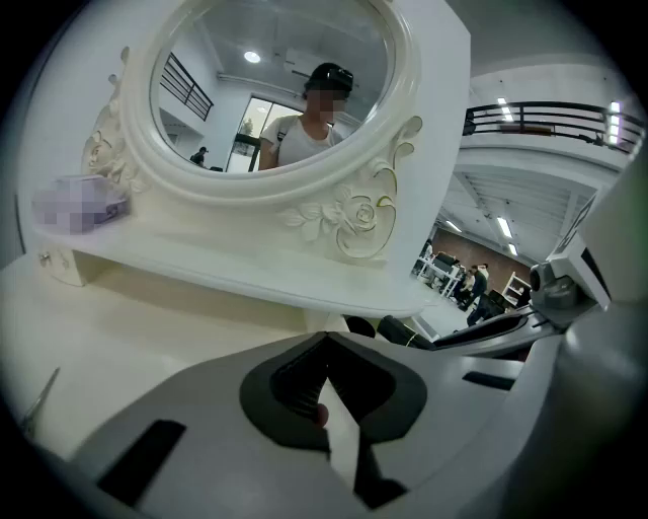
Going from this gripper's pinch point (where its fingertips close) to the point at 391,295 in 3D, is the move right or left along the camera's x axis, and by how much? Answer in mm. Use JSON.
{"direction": "right", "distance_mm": 97}

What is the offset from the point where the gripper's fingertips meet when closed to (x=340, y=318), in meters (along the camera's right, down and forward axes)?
(0.009, 0.017, 0.061)

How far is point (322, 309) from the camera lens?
0.524 ft

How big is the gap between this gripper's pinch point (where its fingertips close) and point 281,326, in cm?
13.8

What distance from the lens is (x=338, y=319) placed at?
171 millimetres

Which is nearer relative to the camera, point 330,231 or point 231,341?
point 231,341

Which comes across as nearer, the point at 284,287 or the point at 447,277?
the point at 284,287

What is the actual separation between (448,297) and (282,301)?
5453mm

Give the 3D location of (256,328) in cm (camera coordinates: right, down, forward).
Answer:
(-9.8, 10.0, 19.4)

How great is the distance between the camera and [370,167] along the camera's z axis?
22.6cm

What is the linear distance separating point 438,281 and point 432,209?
4799mm

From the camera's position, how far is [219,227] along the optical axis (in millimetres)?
209

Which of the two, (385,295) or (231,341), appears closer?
(231,341)

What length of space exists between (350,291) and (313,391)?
134mm

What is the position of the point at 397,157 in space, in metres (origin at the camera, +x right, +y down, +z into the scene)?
(0.130, -0.184, 0.235)

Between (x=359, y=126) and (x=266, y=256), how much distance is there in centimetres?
25.5

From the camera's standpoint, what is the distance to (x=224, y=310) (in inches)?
7.79

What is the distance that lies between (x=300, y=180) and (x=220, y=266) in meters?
0.15

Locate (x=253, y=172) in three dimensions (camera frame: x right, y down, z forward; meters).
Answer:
(-0.100, -0.119, 0.184)

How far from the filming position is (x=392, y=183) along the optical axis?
25.1cm

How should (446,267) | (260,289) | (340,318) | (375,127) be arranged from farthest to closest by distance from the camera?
(446,267) → (375,127) → (340,318) → (260,289)

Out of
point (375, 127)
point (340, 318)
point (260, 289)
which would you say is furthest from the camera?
point (375, 127)

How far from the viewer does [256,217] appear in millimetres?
219

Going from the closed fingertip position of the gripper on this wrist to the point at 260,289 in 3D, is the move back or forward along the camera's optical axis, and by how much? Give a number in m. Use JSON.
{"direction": "forward", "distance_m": 0.032}

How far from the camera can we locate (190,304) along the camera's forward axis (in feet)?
0.58

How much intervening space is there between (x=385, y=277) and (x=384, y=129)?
10.87 inches

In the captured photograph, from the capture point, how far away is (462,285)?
12.098 ft
